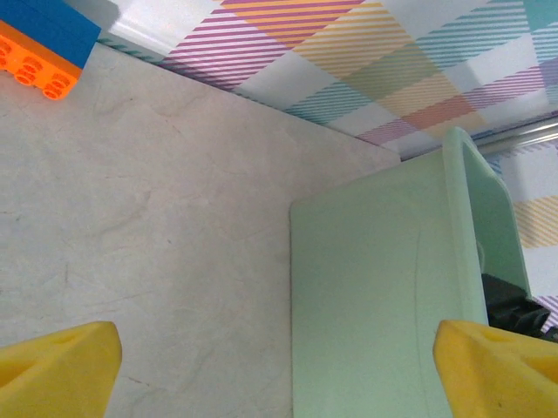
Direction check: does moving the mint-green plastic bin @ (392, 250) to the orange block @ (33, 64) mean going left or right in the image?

left

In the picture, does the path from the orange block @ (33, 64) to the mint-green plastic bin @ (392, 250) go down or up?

down

